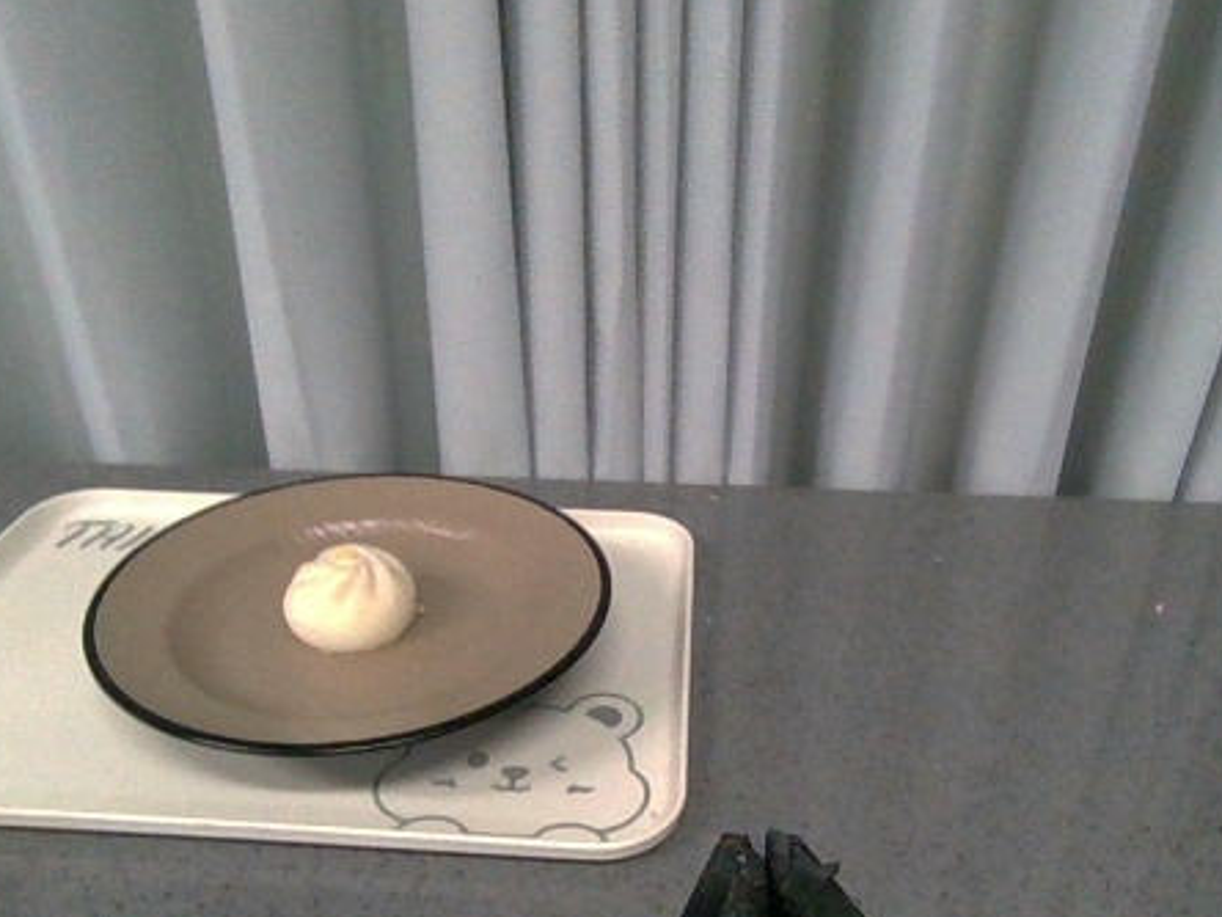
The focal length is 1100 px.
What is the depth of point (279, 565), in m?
0.54
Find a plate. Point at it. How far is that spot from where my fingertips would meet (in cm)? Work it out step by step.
Where the fingertips would meet: pixel (730, 865), depth: about 10.0 cm
Plate: pixel (188, 645), depth: about 47.1 cm
Forward = object depth - fingertip depth = 47.1 - 10.0 = 37.1 cm
Right of the fingertips: about -20.4 cm
Down from the fingertips: about -1.1 cm
Straight-line distance = sqrt(forward^2 + right^2 + down^2) = sqrt(37.1^2 + (-20.4)^2 + (-1.1)^2) = 42.4 cm
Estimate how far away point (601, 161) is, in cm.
56.8
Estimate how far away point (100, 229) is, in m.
0.61
